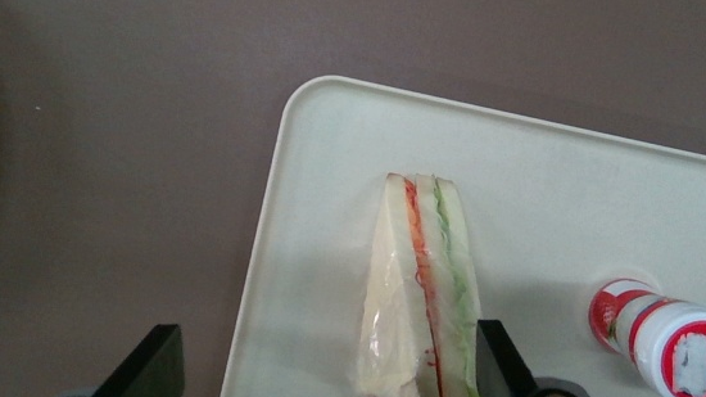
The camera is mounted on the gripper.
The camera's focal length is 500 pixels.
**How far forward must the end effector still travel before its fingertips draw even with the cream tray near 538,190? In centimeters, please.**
17.5 centimeters.

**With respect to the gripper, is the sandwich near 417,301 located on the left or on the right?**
Right.

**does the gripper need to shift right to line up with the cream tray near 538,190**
Yes.

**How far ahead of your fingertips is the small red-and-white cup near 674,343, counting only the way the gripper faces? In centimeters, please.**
8.1 centimeters.

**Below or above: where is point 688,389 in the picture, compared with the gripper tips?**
Below.

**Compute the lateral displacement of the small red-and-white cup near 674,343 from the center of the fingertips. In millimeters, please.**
Right: 173 millimeters.

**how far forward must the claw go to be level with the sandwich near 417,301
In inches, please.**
3.6 inches.

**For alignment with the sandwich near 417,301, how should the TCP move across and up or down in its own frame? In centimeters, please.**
Right: 4.1 centimeters / down: 4.4 centimeters.

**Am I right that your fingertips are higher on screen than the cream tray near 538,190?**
No.

